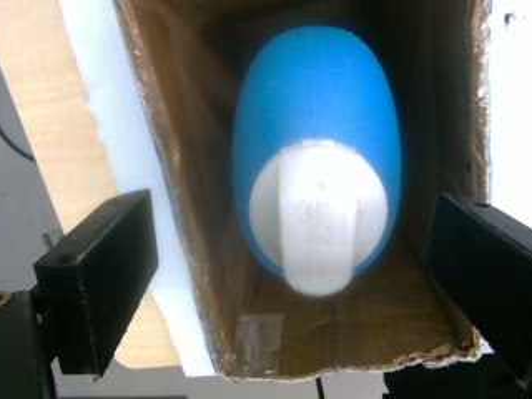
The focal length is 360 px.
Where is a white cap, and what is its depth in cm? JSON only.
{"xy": [318, 203], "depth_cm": 7.8}
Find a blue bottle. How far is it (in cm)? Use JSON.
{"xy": [316, 152], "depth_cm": 8.2}
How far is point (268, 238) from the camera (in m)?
0.086
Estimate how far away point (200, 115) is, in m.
0.151
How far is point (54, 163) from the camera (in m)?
0.331
